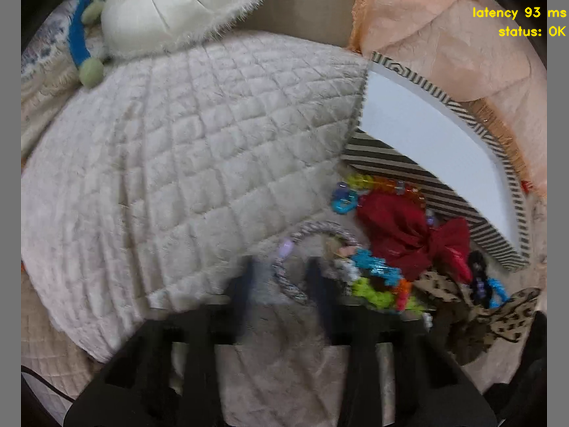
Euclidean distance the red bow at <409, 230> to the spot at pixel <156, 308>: 0.18 metres.
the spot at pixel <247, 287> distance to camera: 0.10 metres.
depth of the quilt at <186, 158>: 0.15 metres.
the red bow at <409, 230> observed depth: 0.12 metres.
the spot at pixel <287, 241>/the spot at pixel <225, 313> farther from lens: The spot at pixel <287, 241>.
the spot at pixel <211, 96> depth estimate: 0.18 metres.
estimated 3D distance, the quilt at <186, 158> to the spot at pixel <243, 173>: 0.05 metres.
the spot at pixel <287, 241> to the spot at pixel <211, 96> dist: 0.17 metres.
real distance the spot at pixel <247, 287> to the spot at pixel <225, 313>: 0.02 metres.
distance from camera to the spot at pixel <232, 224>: 0.13 metres.
